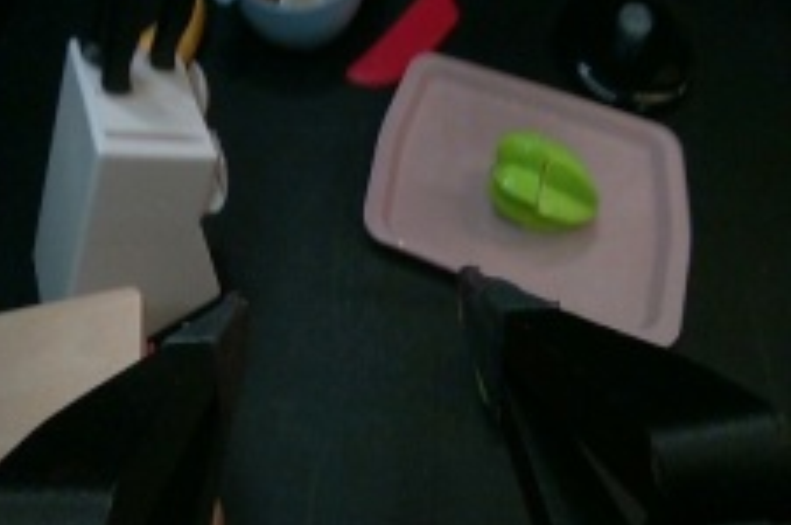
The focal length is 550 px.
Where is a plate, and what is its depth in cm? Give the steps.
Position in the image: (624, 271)
Opposite edges: (379, 135), (689, 245)
Size in pixels = √((689 - 379)² + (245 - 135)²) = 329 px
Physical size ≈ 22.5 cm
Depth = focal length × physical size / size in pixels = 550 × 22.5 / 329 = 37.6 cm
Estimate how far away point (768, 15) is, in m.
0.479
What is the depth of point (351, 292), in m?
0.371
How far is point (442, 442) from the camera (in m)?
0.329
